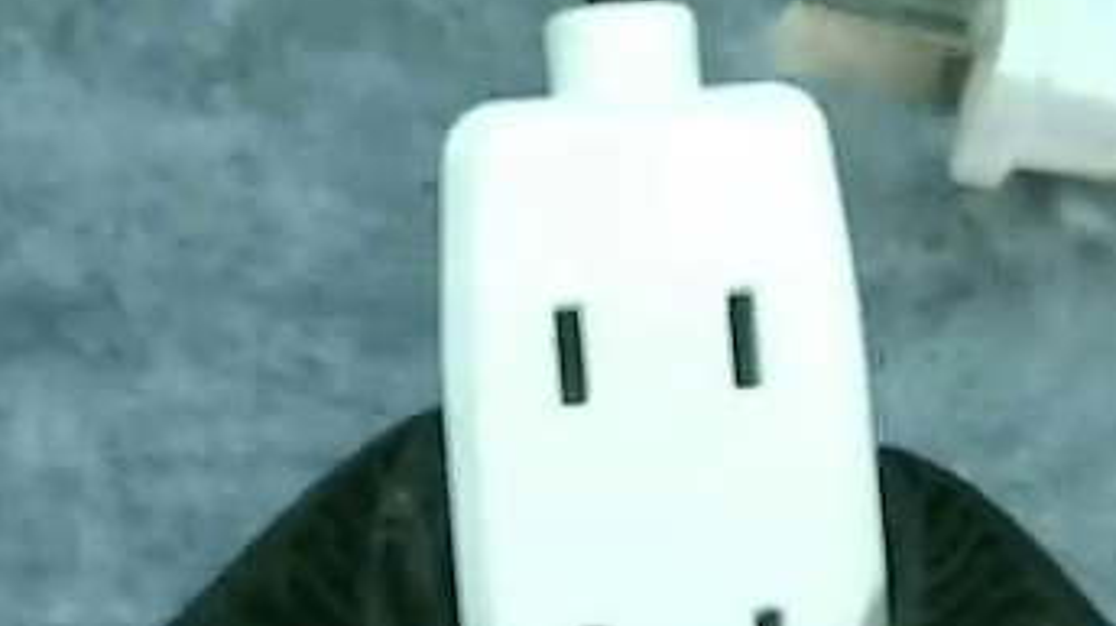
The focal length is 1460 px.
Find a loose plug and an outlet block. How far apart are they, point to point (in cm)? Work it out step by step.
Loose plug: at (1111, 63), depth ≈ 14.0 cm
Outlet block: at (663, 355), depth ≈ 11.3 cm
Offset across the image ≈ 4.9 cm
Depth offset = 14.0 − 11.3 = 2.7 cm
Total distance = √(offset across the image² + depth offset²) = √(4.9² + 2.7²) = 5.6 cm
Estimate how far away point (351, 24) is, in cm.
15.9
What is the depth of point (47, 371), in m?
0.161
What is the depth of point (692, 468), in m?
0.112
